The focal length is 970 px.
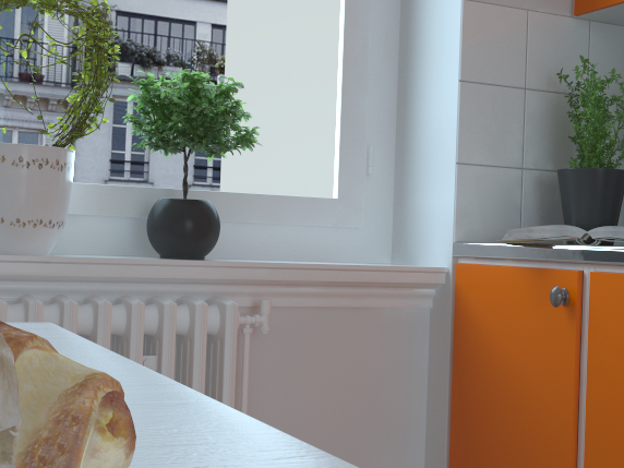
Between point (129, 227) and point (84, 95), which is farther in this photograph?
point (129, 227)

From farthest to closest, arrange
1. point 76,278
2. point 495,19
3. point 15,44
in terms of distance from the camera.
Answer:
1. point 495,19
2. point 15,44
3. point 76,278

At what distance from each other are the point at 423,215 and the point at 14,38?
3.30ft

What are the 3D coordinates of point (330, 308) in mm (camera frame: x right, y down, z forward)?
(40, 164, 2147)

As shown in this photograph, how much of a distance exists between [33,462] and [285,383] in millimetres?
1859

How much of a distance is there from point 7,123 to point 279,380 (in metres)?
0.79

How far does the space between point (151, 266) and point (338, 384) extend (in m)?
0.53

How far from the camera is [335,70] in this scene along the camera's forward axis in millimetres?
2339

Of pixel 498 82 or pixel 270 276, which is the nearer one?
pixel 270 276

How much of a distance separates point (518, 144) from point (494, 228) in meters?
0.21

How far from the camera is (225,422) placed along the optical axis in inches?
16.4

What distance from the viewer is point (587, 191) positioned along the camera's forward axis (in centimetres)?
210

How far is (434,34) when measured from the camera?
7.51ft

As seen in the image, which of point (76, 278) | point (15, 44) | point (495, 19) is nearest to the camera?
point (76, 278)

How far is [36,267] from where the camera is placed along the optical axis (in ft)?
5.93

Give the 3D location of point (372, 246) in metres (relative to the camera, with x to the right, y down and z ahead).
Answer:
(0.15, 0.03, 2.41)

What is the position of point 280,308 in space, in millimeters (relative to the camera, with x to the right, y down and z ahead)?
(-68, 160, 2095)

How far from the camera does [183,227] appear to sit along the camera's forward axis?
6.44ft

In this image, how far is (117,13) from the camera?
82.7 inches

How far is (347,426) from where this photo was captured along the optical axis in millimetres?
2170

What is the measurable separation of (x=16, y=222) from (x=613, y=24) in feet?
4.94

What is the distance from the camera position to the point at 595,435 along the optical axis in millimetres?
1768

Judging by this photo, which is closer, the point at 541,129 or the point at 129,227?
the point at 129,227
